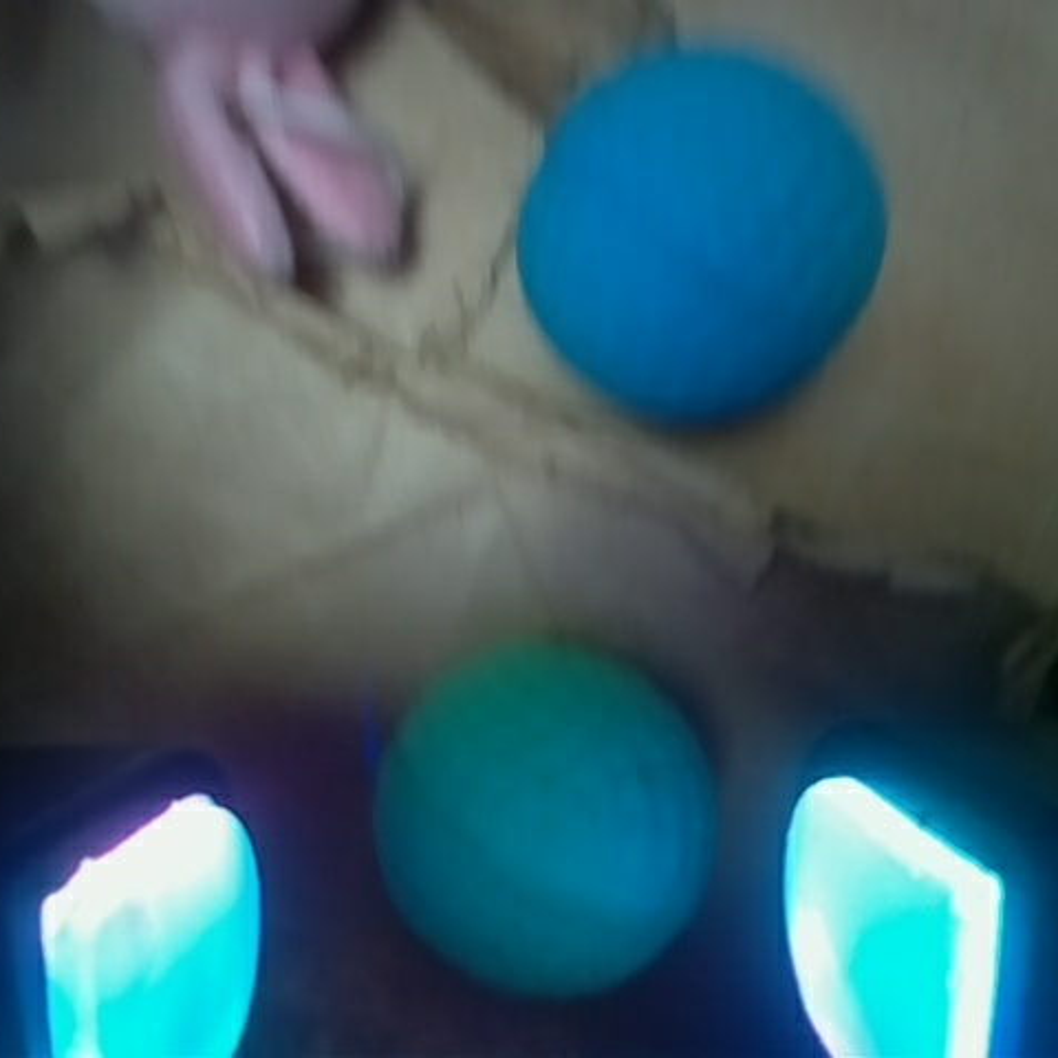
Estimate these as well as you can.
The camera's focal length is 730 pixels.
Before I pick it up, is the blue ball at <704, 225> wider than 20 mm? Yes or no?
yes
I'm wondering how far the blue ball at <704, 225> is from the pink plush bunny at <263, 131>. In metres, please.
~0.052 m
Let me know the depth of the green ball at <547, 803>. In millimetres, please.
~70 mm
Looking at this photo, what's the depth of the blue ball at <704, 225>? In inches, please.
~2.6 in
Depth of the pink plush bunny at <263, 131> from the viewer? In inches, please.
~3.2 in
